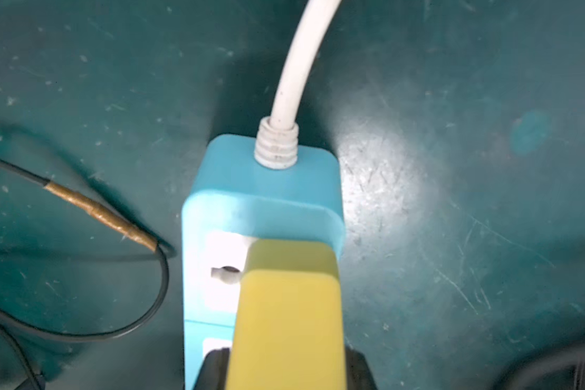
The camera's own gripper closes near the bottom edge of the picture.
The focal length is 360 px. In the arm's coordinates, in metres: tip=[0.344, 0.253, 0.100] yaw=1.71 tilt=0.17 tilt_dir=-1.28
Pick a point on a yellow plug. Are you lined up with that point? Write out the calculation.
Yellow plug: at (285, 344)
Spot straight below the gripper: (271, 377)
Gap right in the image: about 0.004 m
Gap up in the image: about 0.019 m
Image right, in the arm's axes = (cos(yaw), sin(yaw)) = (cos(1.71), sin(1.71)) = (-0.139, 0.990)
Image up, in the arm's axes = (-sin(yaw), cos(yaw)) = (-0.990, -0.139)
Move = gap right * image right + gap up * image up = 0.004 * (-0.139, 0.990) + 0.019 * (-0.990, -0.139) = (-0.019, 0.001) m
Target = tip + move = (0.344, 0.253) + (-0.019, 0.001) = (0.325, 0.254) m
Length of the move = sqrt((-0.019)^2 + 0.001^2) = 0.019 m
Lined up (within 0.02 m)? 0.019 < 0.02, so yes
